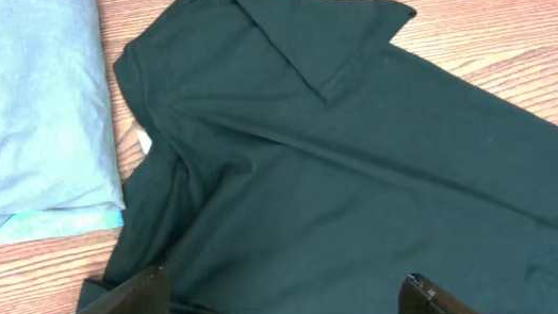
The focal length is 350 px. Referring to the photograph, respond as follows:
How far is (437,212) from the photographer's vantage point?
0.40 m

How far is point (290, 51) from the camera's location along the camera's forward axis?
1.302 ft

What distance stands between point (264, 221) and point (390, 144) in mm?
172

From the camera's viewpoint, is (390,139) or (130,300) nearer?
(130,300)

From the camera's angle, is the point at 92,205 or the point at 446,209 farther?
the point at 446,209

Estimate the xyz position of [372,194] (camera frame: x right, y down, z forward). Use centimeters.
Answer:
(10.8, 4.3, 39.8)

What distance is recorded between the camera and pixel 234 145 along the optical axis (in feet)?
1.27

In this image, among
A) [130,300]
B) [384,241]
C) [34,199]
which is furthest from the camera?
[384,241]

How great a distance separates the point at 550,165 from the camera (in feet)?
1.39

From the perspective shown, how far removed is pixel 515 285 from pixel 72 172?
1.656ft

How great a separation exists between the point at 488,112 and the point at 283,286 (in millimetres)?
323

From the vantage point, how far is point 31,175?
0.30 meters

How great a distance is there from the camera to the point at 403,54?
41.1 cm

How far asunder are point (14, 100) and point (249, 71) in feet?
0.72

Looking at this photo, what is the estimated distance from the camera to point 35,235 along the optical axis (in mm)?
339

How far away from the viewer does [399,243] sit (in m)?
0.40

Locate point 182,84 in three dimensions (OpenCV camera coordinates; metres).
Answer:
(-0.106, -0.080, 0.384)

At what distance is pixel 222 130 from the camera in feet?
1.26

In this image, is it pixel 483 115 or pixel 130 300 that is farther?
pixel 483 115

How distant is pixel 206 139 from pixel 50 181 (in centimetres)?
14.9

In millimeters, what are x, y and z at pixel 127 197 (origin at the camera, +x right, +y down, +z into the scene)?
(-162, 43, 371)

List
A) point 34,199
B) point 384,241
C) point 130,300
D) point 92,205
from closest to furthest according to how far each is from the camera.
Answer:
point 130,300 → point 34,199 → point 92,205 → point 384,241

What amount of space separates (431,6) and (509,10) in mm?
105
